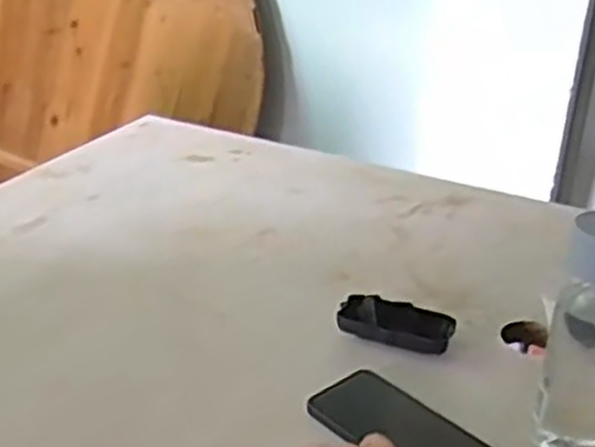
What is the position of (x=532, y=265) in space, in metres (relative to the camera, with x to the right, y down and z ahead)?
(0.276, 0.049, 0.961)

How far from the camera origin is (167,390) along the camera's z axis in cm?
71.5

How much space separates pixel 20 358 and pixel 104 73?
1.726 meters

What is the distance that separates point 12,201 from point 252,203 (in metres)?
0.312

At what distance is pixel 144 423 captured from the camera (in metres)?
0.676

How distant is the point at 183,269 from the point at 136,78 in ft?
5.028

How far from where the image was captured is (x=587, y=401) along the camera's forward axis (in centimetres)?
67.7

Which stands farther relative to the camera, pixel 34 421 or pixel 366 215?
pixel 366 215

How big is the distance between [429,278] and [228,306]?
23.9cm

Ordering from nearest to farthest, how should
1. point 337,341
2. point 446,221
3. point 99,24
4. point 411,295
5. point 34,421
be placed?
1. point 34,421
2. point 337,341
3. point 411,295
4. point 446,221
5. point 99,24

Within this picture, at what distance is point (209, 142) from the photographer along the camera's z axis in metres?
1.303

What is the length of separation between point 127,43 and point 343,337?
170.4 cm

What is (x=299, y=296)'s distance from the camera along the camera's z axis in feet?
2.876

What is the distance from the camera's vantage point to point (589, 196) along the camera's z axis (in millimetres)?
1998

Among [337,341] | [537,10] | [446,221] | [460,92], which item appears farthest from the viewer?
[460,92]

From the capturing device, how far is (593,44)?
184.9cm

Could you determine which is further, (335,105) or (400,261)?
(335,105)

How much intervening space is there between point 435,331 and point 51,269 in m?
0.422

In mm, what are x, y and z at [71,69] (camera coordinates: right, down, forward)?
(-639, -436, 2382)

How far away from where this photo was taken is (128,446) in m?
0.652

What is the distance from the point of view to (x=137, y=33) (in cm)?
228.3

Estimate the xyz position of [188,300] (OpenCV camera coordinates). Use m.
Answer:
(-0.112, 0.080, 0.848)

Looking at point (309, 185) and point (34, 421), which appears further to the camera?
point (309, 185)
